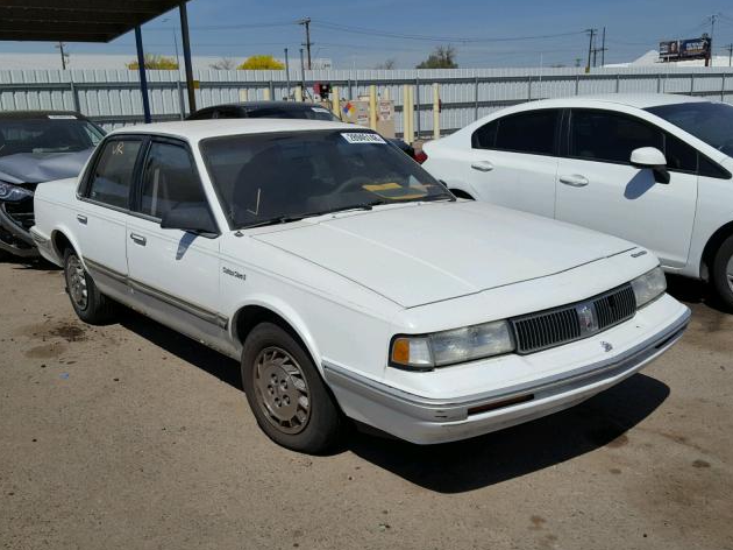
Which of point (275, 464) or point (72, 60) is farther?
point (72, 60)

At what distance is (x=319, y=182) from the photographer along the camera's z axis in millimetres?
4282

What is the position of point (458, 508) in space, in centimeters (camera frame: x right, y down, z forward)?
(40, 102, 315)

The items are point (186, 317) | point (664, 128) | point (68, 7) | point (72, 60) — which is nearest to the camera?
point (186, 317)

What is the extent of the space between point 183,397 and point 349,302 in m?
1.82

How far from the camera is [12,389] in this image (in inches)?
183

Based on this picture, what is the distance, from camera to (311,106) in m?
11.6

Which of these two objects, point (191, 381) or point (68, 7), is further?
point (68, 7)

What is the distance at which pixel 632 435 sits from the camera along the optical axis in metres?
3.76

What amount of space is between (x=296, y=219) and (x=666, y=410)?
232 centimetres

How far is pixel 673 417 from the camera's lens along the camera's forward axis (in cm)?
393

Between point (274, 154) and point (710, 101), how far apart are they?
168 inches

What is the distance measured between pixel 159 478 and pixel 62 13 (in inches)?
392

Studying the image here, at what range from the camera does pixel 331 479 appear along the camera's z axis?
3.42 meters

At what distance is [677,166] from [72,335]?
16.2 feet

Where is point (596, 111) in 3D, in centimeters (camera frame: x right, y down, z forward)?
(197, -140, 616)

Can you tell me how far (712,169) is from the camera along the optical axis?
540 cm

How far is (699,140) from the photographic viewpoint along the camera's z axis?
18.2 feet

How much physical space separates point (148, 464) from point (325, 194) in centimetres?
177

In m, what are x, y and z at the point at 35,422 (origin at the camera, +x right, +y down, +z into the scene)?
(-1.92, 0.85, 4.16)

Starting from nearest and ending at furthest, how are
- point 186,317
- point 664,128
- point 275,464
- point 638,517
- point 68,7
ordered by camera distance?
point 638,517 → point 275,464 → point 186,317 → point 664,128 → point 68,7

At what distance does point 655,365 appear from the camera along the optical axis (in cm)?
468

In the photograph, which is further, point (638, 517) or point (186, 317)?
point (186, 317)
